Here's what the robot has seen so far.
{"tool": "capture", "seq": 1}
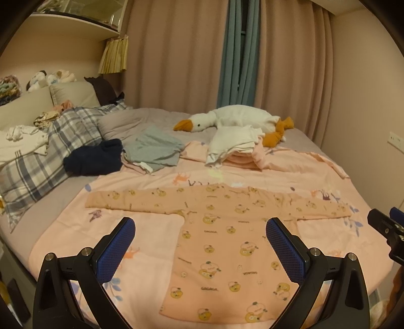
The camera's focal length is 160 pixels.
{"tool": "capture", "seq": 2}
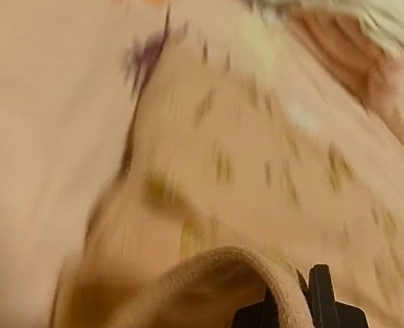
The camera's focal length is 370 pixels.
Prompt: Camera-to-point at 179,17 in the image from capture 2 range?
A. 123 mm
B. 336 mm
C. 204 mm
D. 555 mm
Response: B

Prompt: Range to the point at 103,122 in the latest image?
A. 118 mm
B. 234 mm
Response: B

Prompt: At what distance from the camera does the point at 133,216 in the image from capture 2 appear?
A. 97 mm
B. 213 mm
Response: B

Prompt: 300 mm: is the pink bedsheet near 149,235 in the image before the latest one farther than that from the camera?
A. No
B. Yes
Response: B

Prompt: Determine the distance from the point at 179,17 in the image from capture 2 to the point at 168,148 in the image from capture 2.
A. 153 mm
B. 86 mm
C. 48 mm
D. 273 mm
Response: A

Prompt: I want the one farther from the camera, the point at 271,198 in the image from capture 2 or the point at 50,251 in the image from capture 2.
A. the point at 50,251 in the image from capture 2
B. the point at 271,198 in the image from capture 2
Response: B

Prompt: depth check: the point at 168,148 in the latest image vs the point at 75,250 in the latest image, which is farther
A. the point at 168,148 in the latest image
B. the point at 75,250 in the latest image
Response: A

